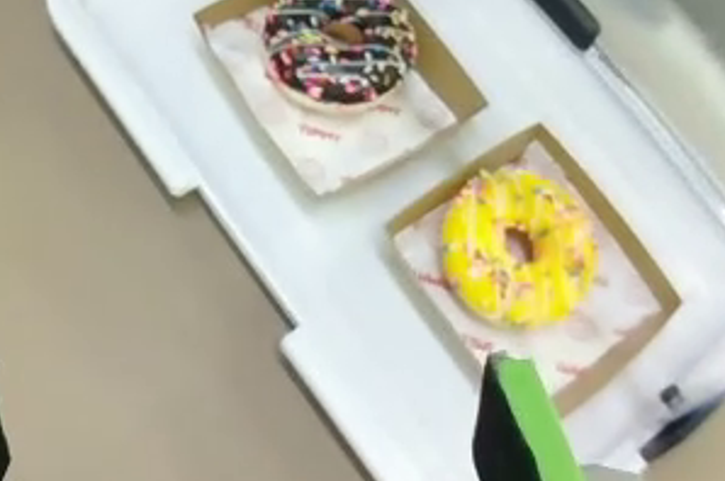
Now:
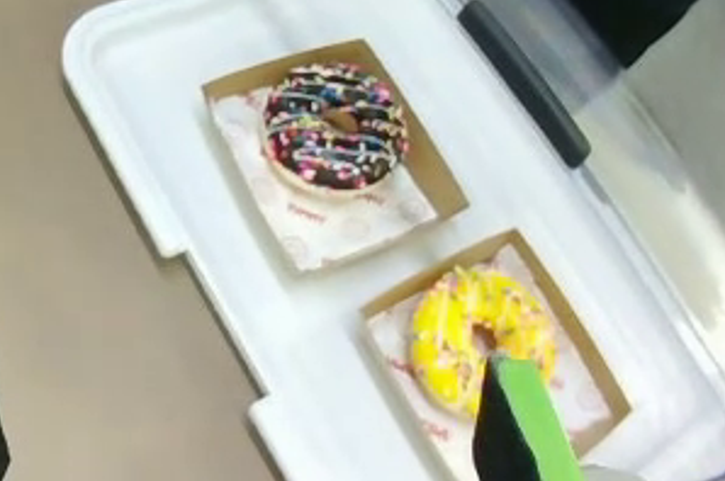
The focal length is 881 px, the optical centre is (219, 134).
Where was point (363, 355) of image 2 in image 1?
[394, 273]
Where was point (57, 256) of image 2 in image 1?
[66, 209]
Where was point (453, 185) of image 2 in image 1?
[469, 85]
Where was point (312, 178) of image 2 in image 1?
[320, 95]
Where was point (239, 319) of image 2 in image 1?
[259, 250]
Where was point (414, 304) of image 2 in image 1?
[442, 214]
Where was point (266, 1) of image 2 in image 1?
out of view
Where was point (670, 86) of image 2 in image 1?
out of view
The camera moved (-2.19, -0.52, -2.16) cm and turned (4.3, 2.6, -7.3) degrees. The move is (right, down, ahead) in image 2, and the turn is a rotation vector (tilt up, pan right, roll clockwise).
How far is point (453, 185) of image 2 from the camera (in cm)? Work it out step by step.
In image 1: (469, 85)
Lens distortion: small
Without the rotation = (469, 85) rotated by (-4.3, -2.6, 7.3) degrees = (426, 180)
Disparity in x = 426 - 453 = -27 px
Pixels from centre = 426 - 219 = 207 px
Depth = (focal length * move right - pixels from centre * move ahead) / disparity = (881 * (-2.19) - 207 * (-2.16)) / (-27) = (-1929.39 - (-447.12)) / (-27) = -1482.27 / (-27) = 54.9 cm
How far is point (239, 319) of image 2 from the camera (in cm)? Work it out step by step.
In image 1: (259, 250)
Lens distortion: small
Without the rotation = (259, 250) rotated by (-4.3, -2.6, 7.3) degrees = (200, 319)
Disparity in x = 200 - 239 = -39 px
Pixels from centre = 200 - 219 = -19 px
Depth = (focal length * move right - pixels from centre * move ahead) / disparity = (881 * (-2.19) - (-19) * (-2.16)) / (-39) = (-1929.39 - 41.04) / (-39) = -1970.43 / (-39) = 50.5 cm
